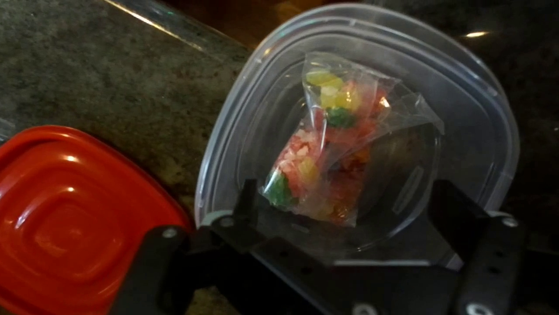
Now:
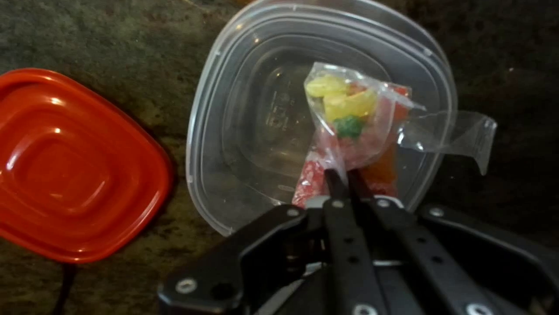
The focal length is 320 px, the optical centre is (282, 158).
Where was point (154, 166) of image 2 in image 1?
hidden
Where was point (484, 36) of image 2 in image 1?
[528, 95]
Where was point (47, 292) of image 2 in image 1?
out of view
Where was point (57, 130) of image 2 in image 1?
[71, 189]
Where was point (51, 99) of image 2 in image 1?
[68, 157]
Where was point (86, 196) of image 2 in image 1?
[95, 259]
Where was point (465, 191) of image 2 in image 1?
hidden
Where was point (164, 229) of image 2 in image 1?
hidden
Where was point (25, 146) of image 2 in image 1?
[36, 206]
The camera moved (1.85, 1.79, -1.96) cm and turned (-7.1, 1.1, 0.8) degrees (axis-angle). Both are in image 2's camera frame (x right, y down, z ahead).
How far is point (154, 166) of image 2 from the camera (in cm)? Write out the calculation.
Same point in image 1: hidden, so can't triangulate
Depth by eye ≈ 27.4 cm
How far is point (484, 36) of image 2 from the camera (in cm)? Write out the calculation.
Same point in image 1: (528, 95)
Lens distortion: small
With the camera's turn undone = (528, 95) rotated by (7.1, -1.1, -0.8) degrees = (525, 50)
Shift in x = 525 - 484 = 41 px
Pixels from centre = 525 - 282 = 243 px
Depth = (focal length * move right - pixels from centre * move ahead) / shift = (320 * 1.85 - 243 * (-1.96)) / 41 = (592 - (-476.28)) / 41 = 1068.28 / 41 = 26.1 cm
